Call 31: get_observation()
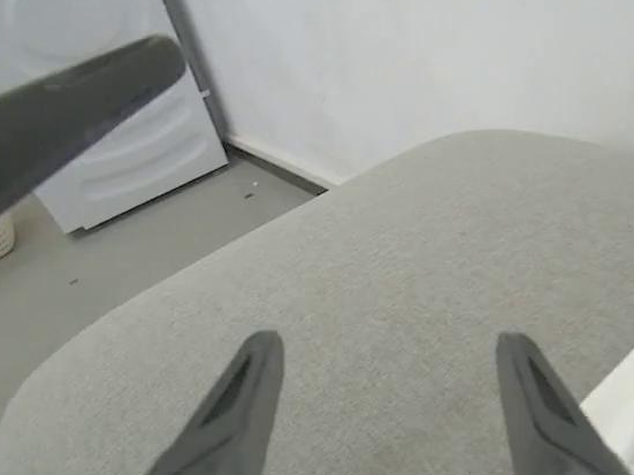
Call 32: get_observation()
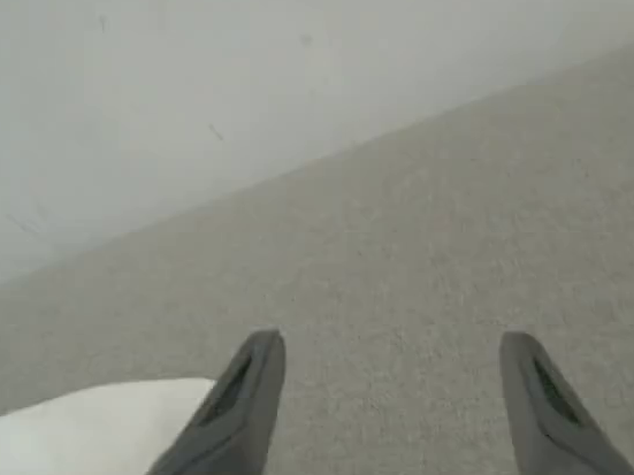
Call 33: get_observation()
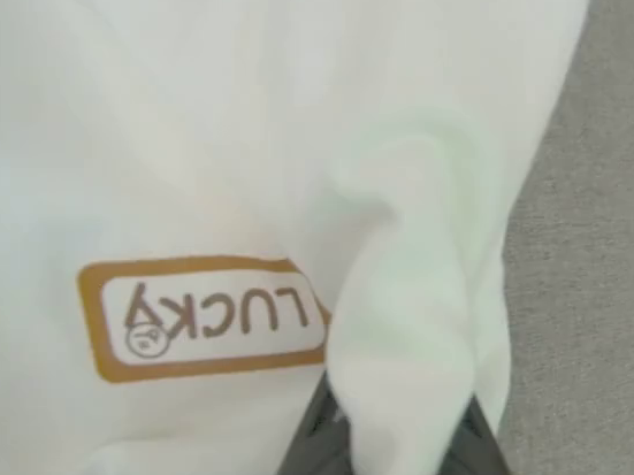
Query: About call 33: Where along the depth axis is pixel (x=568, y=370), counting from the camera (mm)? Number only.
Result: 201
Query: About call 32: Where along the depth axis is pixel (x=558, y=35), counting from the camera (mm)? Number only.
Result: 502
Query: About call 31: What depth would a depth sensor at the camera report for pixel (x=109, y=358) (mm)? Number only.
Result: 362
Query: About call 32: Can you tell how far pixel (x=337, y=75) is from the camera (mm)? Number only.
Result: 545
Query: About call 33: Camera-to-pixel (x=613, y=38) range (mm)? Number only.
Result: 225
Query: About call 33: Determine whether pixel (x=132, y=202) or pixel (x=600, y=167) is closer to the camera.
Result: pixel (x=132, y=202)
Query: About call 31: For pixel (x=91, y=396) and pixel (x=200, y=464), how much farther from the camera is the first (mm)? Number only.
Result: 255
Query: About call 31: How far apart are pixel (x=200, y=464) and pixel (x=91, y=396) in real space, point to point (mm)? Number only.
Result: 285
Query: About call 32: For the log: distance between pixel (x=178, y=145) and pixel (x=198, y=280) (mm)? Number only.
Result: 263
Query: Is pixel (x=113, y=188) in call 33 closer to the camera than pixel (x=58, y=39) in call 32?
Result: Yes
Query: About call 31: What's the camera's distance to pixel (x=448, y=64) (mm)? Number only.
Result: 757
